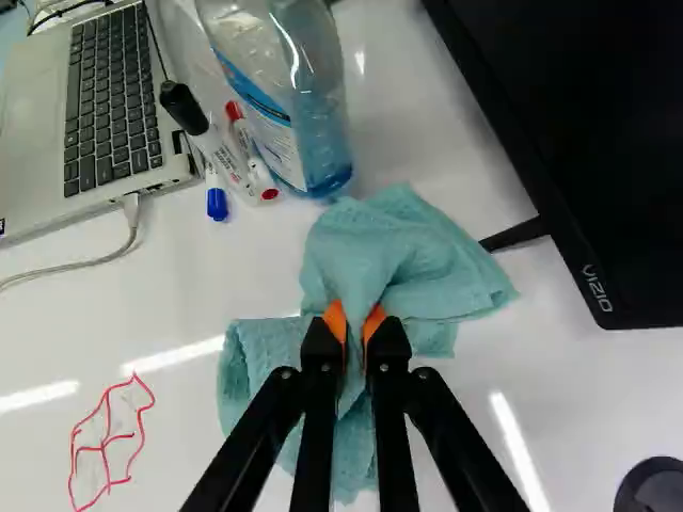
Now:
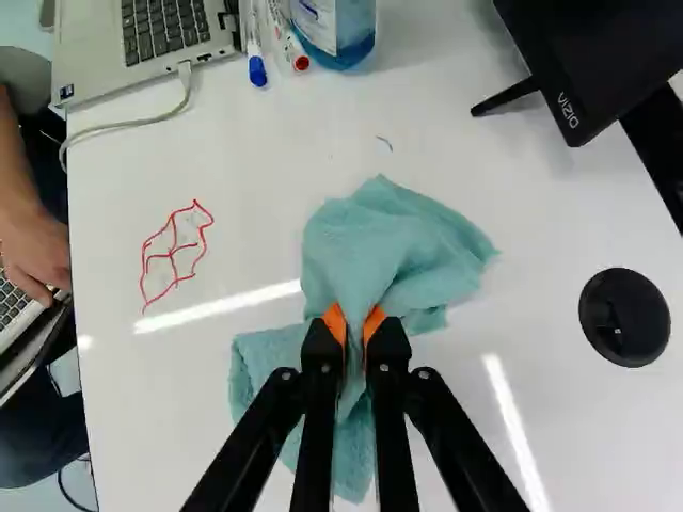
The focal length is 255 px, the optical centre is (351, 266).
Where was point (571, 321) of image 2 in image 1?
out of view
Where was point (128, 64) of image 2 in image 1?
[67, 194]
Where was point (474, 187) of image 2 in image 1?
[478, 351]
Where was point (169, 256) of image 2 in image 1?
[100, 450]
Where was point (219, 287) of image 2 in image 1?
[159, 498]
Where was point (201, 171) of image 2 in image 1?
[144, 331]
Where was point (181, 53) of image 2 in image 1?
[128, 182]
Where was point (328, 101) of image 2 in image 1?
[299, 238]
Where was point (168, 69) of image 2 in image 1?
[111, 202]
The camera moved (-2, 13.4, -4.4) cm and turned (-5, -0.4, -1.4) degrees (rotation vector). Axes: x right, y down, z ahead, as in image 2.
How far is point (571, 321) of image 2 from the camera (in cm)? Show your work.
Match in image 1: out of view, so can't triangulate
Depth ≈ 23.0 cm
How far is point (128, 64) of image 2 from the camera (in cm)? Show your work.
Match in image 1: (67, 194)
Lens distortion: too large to triangulate
Depth ≈ 28.1 cm
